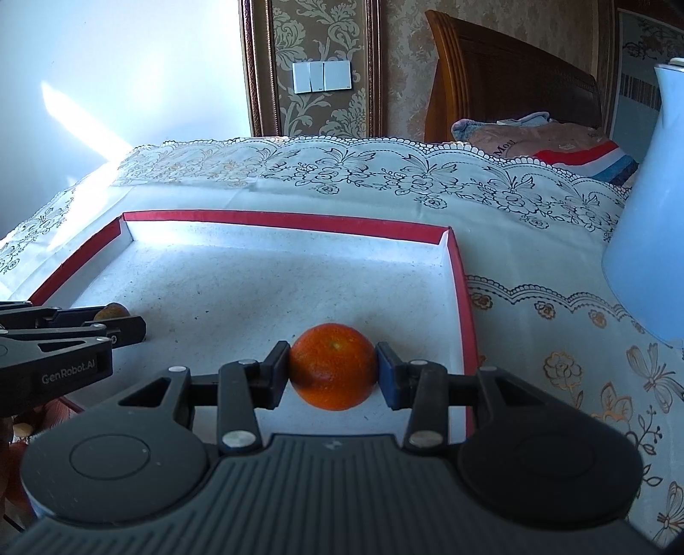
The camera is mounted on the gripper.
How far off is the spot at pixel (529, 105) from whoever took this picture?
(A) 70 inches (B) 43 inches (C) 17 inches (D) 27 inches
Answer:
B
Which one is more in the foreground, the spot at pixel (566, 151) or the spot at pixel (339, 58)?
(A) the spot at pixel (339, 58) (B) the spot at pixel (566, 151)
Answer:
A
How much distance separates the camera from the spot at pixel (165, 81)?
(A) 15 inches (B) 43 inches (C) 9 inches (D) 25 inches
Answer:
D
